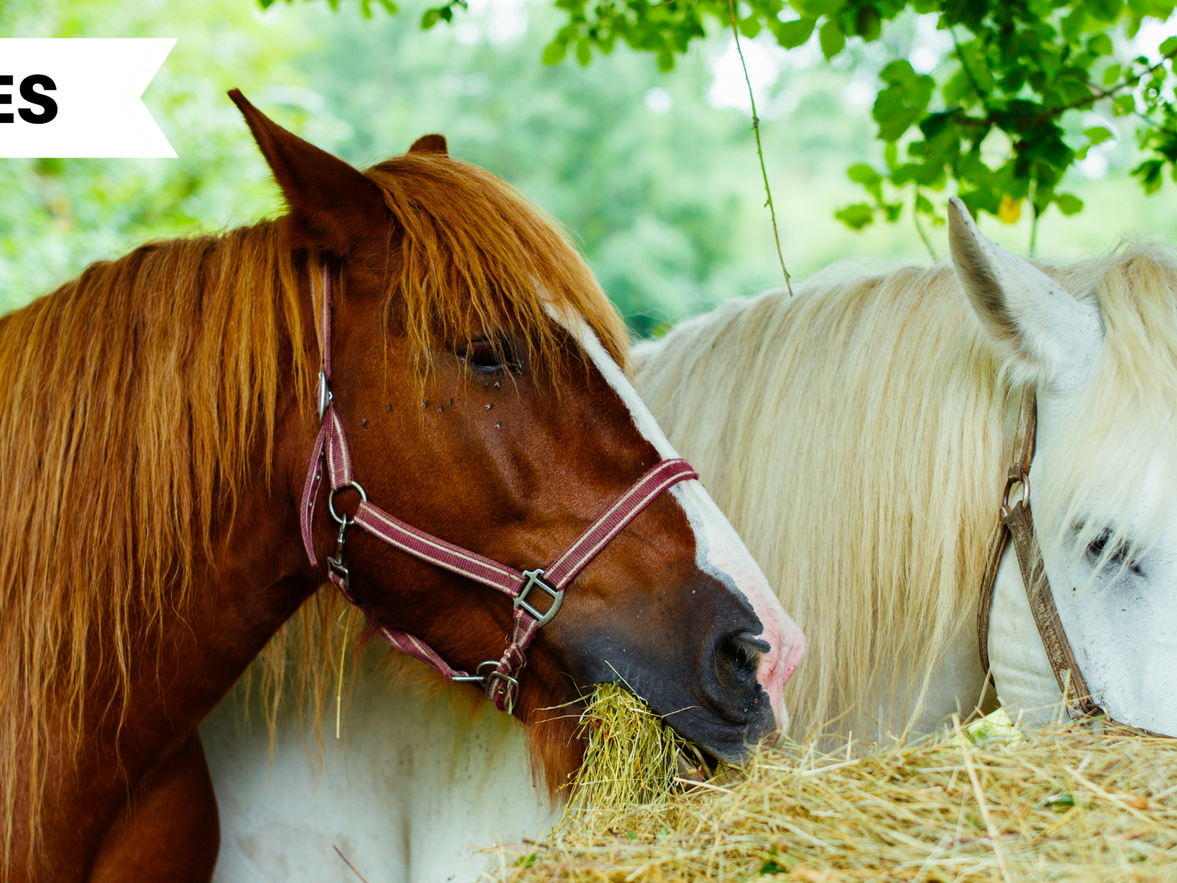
What length does the cheek strap located at (1031, 573) have? Tell me briefly.
Around 310 millimeters long.

Tell me how far into the scene the cheek strap located at (1031, 573) sits, measured from the camera. Tell me briefly.
About 1137 millimeters from the camera.

